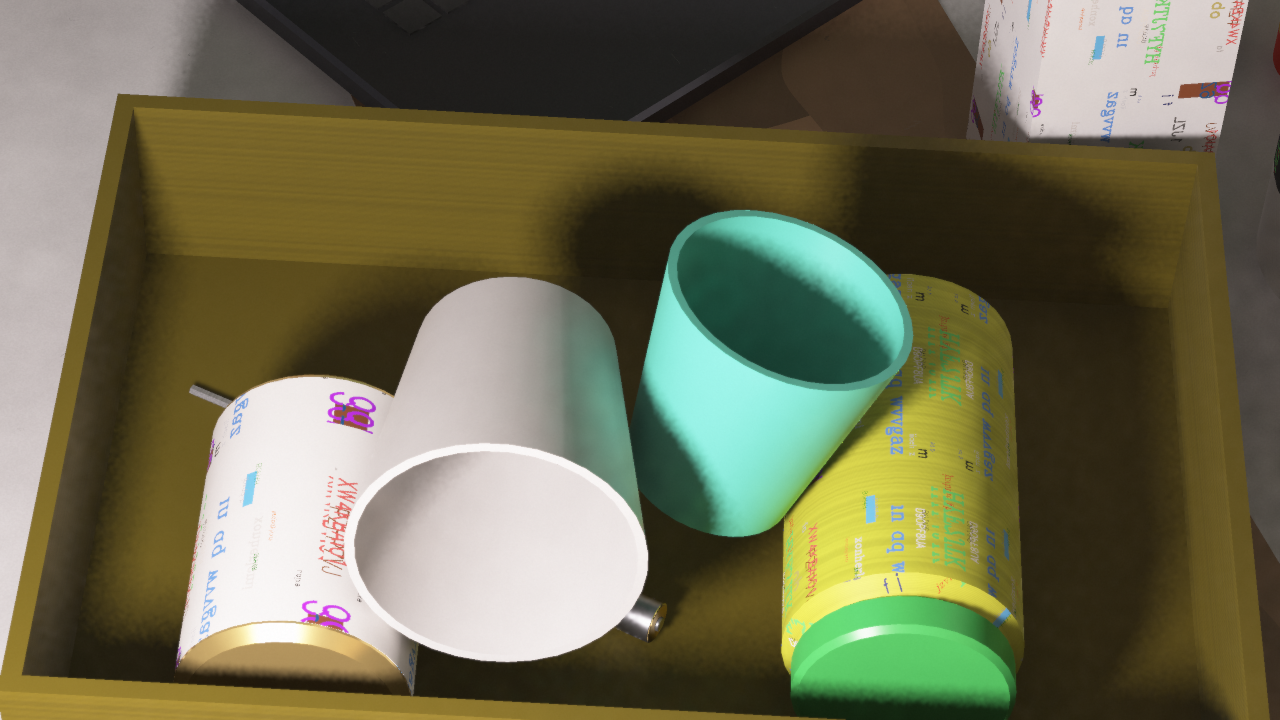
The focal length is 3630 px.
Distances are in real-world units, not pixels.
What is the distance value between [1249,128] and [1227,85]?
0.12 meters

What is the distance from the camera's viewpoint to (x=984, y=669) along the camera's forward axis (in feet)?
3.67

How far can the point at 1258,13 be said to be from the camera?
141.9 cm

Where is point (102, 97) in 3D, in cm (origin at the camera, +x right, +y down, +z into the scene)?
(-20.2, -9.9, 136.3)

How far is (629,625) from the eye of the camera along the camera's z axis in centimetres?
118.4

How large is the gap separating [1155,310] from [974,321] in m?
0.13

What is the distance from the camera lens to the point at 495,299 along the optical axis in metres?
1.13

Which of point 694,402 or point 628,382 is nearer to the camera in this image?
point 694,402

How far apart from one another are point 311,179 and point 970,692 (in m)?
0.31

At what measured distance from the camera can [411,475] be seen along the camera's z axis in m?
1.14

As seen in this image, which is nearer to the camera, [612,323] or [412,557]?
[412,557]

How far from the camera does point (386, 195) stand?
1277 millimetres

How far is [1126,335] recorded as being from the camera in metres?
1.29

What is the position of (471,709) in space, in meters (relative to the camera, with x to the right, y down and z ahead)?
(-0.050, 0.104, 1.080)

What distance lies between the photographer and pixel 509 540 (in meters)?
1.15

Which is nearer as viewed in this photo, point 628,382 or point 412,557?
point 412,557

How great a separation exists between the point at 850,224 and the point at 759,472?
18.1cm
